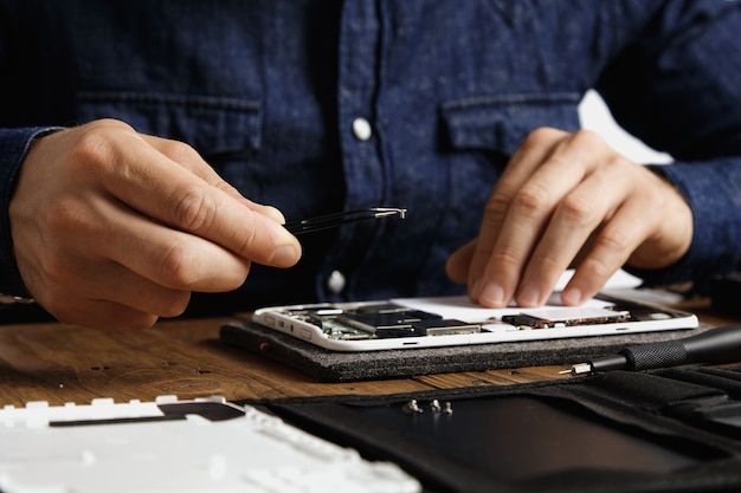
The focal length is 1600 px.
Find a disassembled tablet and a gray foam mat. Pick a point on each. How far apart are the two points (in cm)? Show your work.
Disassembled tablet: at (459, 322), depth ~ 70.5 cm
Gray foam mat: at (426, 356), depth ~ 66.0 cm
Offset in the image plane ~ 2.0 cm
Depth offset = 70.5 - 66.0 = 4.5 cm
Total distance = sqrt(offset in the image plane**2 + depth offset**2) = sqrt(2.0**2 + 4.5**2) = 4.9 cm
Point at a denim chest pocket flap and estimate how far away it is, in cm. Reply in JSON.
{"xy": [180, 118], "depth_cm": 96.4}
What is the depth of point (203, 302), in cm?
97.6
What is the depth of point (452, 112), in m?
1.006
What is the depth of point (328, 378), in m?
0.647
